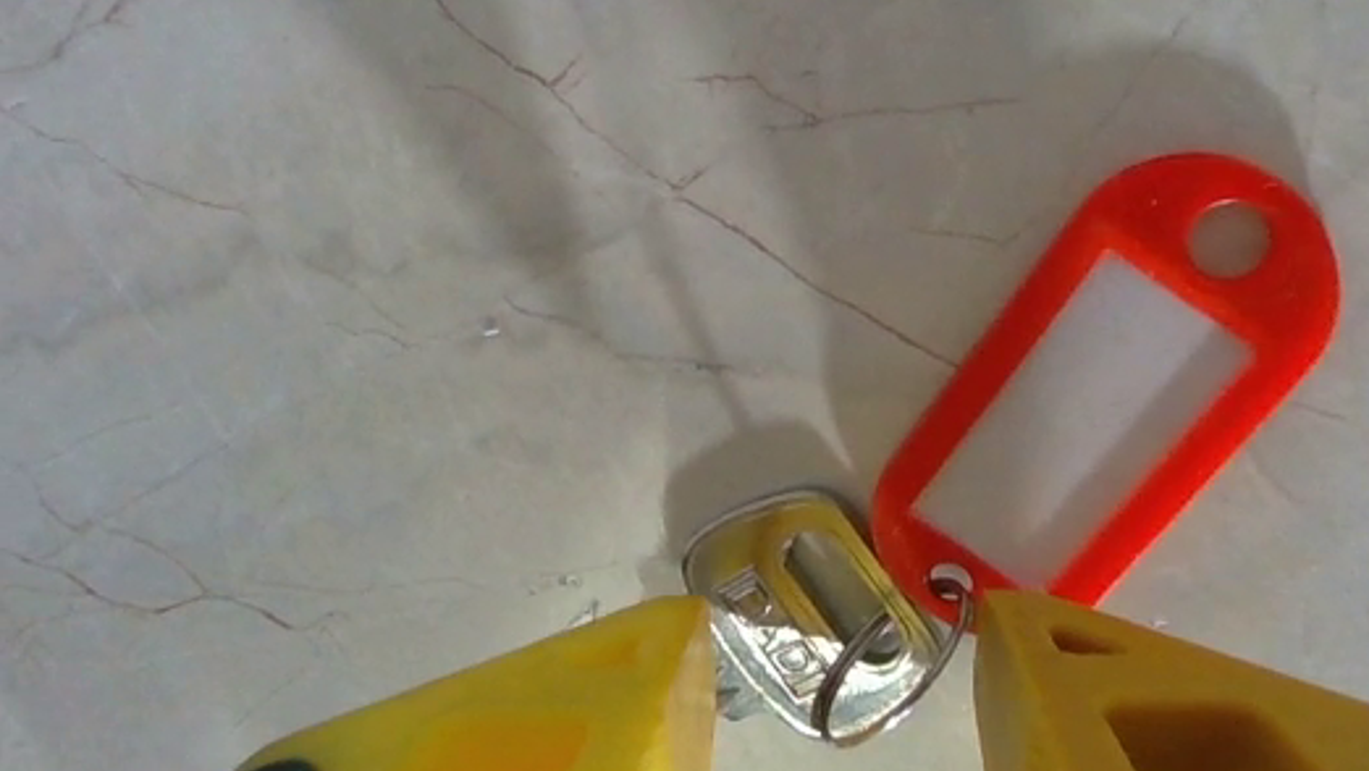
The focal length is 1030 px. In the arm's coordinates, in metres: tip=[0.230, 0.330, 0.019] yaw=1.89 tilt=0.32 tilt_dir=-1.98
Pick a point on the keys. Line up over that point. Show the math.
Keys: pixel (1008, 470)
Spot straight below the gripper: (856, 614)
Offset right in the image: about 0.014 m
Offset up in the image: about 0.016 m
Image right, in the arm's axes = (cos(yaw), sin(yaw)) = (cos(1.89), sin(1.89)) = (-0.314, 0.949)
Image up, in the arm's axes = (-sin(yaw), cos(yaw)) = (-0.949, -0.314)
Move = offset right * image right + offset up * image up = 0.014 * (-0.314, 0.949) + 0.016 * (-0.949, -0.314) = (-0.020, 0.008) m
Target = tip + move = (0.230, 0.330) + (-0.020, 0.008) = (0.210, 0.338) m
Length of the move = sqrt((-0.020)^2 + 0.008^2) = 0.022 m
Lined up before the move (within 0.02 m)? 0.022 >= 0.02, so no
